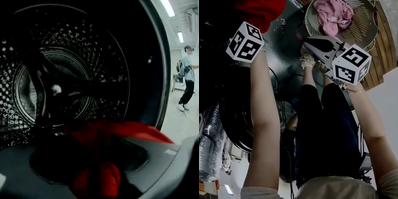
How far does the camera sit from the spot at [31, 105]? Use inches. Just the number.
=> 11.5
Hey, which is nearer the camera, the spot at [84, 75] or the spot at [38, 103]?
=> spot at [38, 103]
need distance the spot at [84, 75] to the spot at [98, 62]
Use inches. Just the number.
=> 6.9
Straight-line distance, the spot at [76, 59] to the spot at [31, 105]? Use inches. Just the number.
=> 16.5
